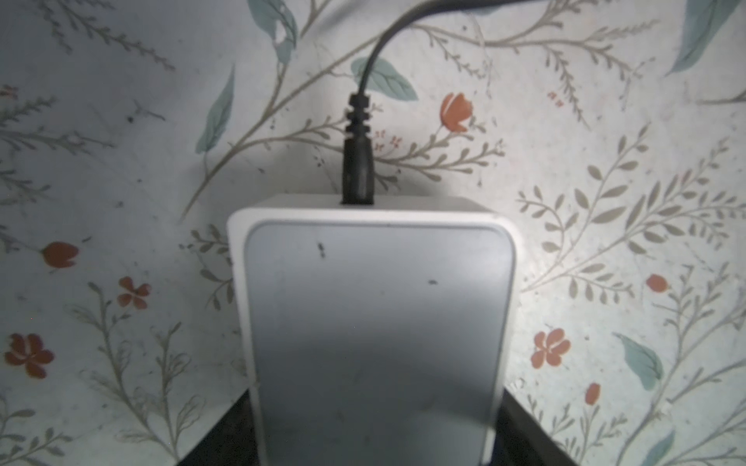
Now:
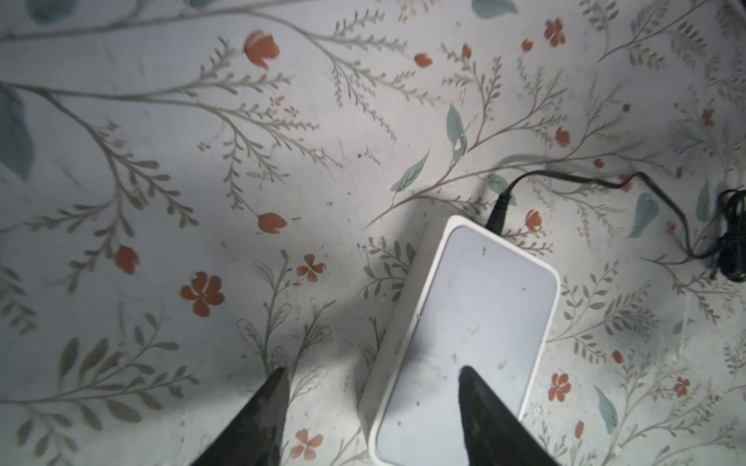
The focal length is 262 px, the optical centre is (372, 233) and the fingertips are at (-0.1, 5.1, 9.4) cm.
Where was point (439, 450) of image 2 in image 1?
out of view
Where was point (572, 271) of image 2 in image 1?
[549, 174]
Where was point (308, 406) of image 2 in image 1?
[198, 437]
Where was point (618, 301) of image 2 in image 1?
[654, 196]
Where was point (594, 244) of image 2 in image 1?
[591, 112]
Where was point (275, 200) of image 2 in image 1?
[50, 225]
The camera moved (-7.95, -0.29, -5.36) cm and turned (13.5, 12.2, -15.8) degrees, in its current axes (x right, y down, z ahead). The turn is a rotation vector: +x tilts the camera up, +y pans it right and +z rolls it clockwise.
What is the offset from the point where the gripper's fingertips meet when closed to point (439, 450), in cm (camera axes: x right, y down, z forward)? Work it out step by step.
In image 1: out of view, so can't triangulate
Depth ~ 11.6 cm
Right of the camera ~ 2.9 cm
Down from the camera ~ 9.0 cm
Offset = (right, down, depth) - fingertips = (2.9, 9.0, 11.6) - (-0.1, 5.1, 9.4) = (3.0, 3.9, 2.2) cm
If I closed now, would that point be between the fingertips? no
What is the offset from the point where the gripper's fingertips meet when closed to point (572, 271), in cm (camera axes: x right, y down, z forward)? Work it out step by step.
In image 1: (549, 174)
Lens distortion: small
With the camera's turn undone = (549, 174) rotated by (-13.5, -12.2, 15.8) degrees = (477, 276)
Shift in x = 477 - 572 = -95 px
Pixels from centre = 477 - 372 = 105 px
Depth = (focal length * move right - pixels from centre * move ahead) / shift = (262 * (-7.95) - 105 * (-5.36)) / (-95) = (-2082.9 - (-562.8)) / (-95) = -1520.1 / (-95) = 16.0 cm
Right of the camera = (x - centre x) * depth / focal length = (572 - 372) * 16.0 / 262 = 12.2 cm
Down from the camera = (y - centre y) * depth / focal length = (271 - 233) * 16.0 / 262 = 2.3 cm
Offset = (right, down, depth) - fingertips = (12.2, 2.3, 16.0) - (-0.1, 5.1, 9.4) = (12.3, -2.8, 6.6) cm
If I closed now, would that point be between the fingertips? no
